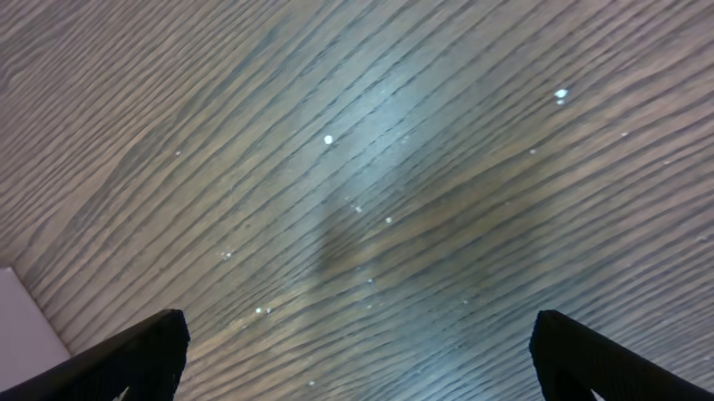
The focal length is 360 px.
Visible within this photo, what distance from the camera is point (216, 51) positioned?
19.9 centimetres

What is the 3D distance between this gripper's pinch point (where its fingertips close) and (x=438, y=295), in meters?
0.109

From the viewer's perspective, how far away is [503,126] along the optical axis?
0.586 feet

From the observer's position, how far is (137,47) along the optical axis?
207mm

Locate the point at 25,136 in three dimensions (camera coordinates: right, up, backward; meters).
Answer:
(-0.206, 0.039, -0.225)

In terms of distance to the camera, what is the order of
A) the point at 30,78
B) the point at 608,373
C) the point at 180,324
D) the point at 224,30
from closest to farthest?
the point at 608,373 < the point at 180,324 < the point at 224,30 < the point at 30,78

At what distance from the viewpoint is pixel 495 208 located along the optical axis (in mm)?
183

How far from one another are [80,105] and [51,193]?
0.060 meters

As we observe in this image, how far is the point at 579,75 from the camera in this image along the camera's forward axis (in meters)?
0.171

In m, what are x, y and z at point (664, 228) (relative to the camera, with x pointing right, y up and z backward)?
(0.149, -0.014, -0.172)

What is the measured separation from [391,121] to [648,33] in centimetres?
12.4

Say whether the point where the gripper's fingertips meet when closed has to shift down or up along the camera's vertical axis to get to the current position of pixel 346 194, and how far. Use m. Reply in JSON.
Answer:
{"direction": "up", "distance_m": 0.037}

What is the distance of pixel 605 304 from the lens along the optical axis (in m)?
0.180

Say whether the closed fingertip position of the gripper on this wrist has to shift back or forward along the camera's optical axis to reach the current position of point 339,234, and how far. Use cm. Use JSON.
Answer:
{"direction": "forward", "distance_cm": 10.3}

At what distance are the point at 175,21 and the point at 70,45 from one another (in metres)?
0.070

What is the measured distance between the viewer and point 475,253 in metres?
0.187

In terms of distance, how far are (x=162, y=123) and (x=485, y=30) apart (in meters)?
0.182

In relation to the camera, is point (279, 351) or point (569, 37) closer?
point (569, 37)

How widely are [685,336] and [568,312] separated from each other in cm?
5.4

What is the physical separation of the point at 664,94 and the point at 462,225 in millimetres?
110

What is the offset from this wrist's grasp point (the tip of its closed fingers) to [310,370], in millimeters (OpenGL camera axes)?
(-25, -65, -114)

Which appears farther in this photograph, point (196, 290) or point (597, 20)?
point (196, 290)

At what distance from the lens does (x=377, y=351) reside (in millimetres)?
201

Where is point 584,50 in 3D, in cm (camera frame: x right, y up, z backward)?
(10.9, 7.0, -17.0)

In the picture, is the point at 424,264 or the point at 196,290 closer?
the point at 424,264

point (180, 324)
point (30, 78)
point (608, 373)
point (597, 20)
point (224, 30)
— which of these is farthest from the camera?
point (30, 78)

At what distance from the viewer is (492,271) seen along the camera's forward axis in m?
0.187
